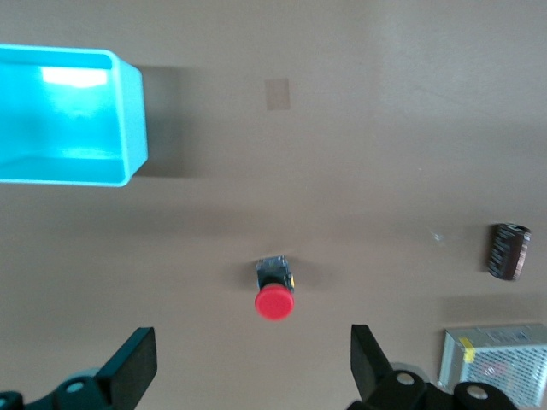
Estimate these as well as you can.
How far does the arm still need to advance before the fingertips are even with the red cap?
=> around 155 millimeters
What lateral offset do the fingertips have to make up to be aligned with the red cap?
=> 9 millimeters to the right
